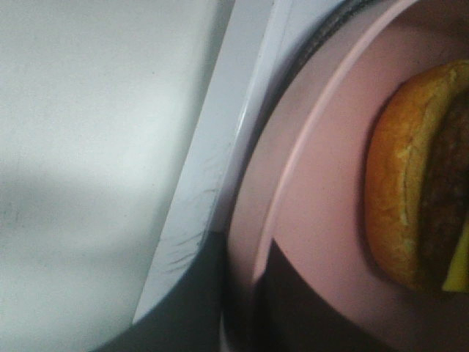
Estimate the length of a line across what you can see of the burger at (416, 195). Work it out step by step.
Real size ≈ 8.3 cm
Edge pixels: (416, 75), (416, 290)
Apparent size = 290 - 75 = 215 px
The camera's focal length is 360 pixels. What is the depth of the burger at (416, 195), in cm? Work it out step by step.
Depth = focal length · real size / apparent size = 360 · 8.3 / 215 = 13.9 cm
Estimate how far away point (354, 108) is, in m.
0.143
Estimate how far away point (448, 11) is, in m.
0.132
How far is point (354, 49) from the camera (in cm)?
9.1
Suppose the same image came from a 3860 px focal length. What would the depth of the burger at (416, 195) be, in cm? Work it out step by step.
Depth = focal length · real size / apparent size = 3860 · 8.3 / 215 = 149.0 cm
